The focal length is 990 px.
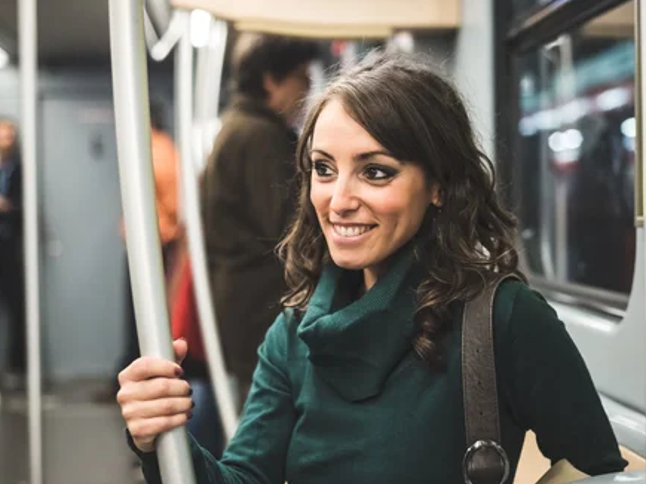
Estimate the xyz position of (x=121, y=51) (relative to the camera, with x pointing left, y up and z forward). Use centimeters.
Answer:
(18, 17, 90)

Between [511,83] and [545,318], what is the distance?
3.88 feet

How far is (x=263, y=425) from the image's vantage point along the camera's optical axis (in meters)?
1.22

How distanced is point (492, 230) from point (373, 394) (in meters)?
0.25

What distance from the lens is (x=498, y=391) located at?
1103mm

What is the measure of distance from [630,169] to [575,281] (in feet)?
0.85

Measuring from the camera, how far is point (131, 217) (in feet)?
2.92

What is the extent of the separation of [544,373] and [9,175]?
585 centimetres

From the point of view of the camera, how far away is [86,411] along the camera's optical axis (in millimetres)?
6015

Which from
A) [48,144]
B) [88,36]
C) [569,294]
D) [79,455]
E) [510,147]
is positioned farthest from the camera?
[48,144]

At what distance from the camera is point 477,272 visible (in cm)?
114

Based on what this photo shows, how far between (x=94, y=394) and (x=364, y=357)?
226 inches

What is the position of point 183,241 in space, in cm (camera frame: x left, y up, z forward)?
(71, 0, 507)

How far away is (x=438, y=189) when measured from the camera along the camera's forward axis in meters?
1.18

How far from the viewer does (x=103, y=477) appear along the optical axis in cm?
443

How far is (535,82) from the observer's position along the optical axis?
2.22 m

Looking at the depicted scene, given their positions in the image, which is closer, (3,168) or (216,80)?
(216,80)

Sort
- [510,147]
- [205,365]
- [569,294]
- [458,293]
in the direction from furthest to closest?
[205,365], [510,147], [569,294], [458,293]

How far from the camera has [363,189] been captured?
1.13 metres

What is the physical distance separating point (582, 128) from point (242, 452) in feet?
4.18

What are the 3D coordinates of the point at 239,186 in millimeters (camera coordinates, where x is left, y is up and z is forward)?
(190, 127, 2276)

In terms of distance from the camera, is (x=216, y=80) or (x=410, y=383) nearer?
(x=410, y=383)

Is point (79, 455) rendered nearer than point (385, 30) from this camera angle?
No
